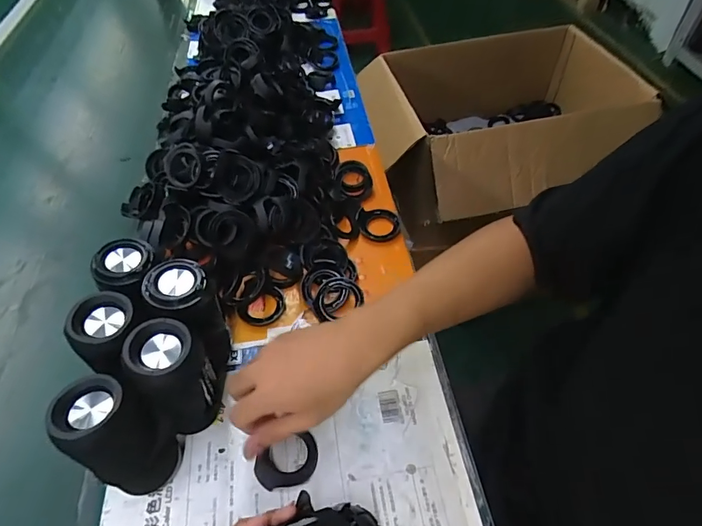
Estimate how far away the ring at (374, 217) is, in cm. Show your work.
Endpoints: (356, 224), (400, 224)
Real span ≈ 6.5 cm
Apparent span = 400 − 356 = 44 px
Focal length ≈ 430 px
Distance = focal length × real span ÷ apparent span = 430 × 6.5 ÷ 44 = 63.5 cm
